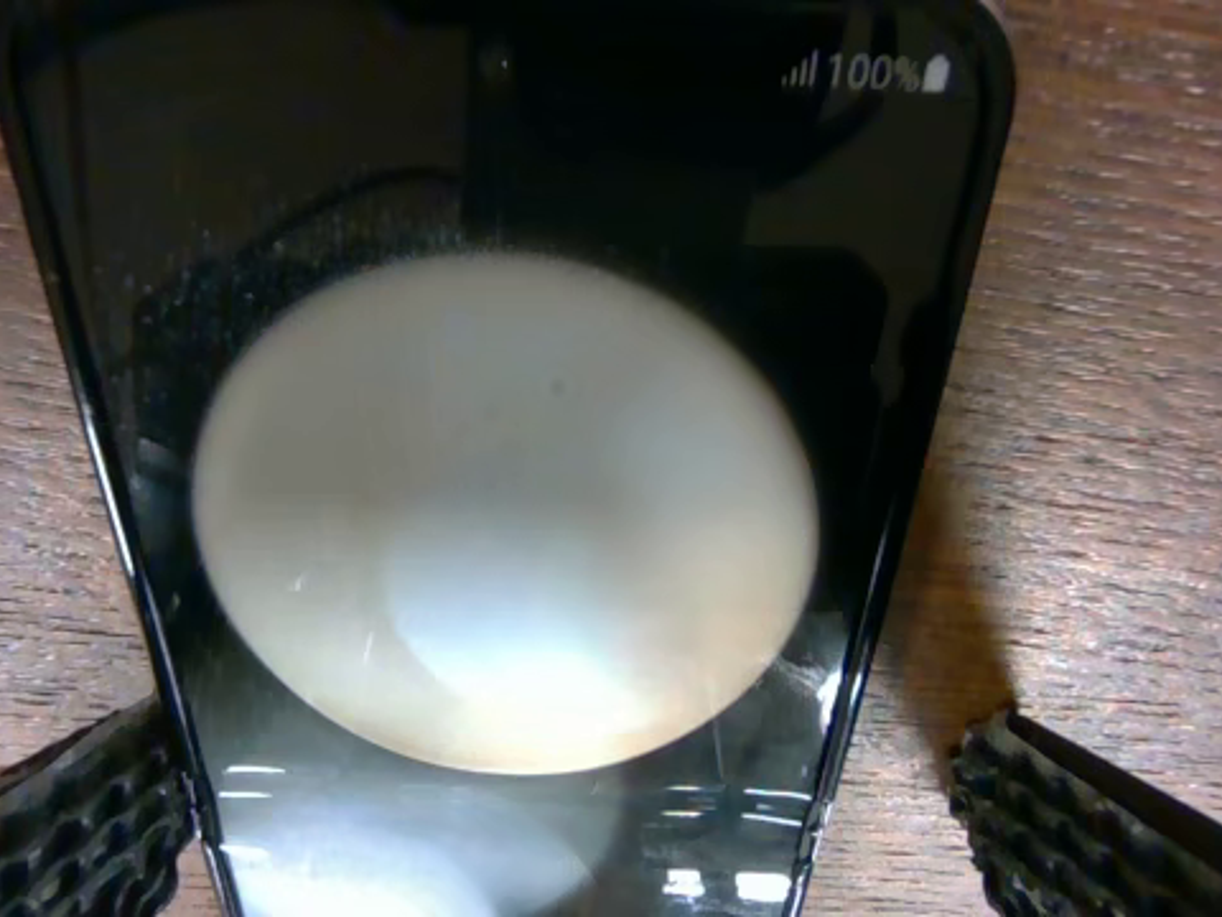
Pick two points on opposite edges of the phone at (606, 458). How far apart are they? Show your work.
Real size ≈ 8.0 cm
Opposite edges: (95, 458), (922, 458)
Size in the image = 922 − 95 = 827 px
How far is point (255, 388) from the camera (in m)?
0.074
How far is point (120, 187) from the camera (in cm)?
6.8
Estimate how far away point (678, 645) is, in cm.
8.3
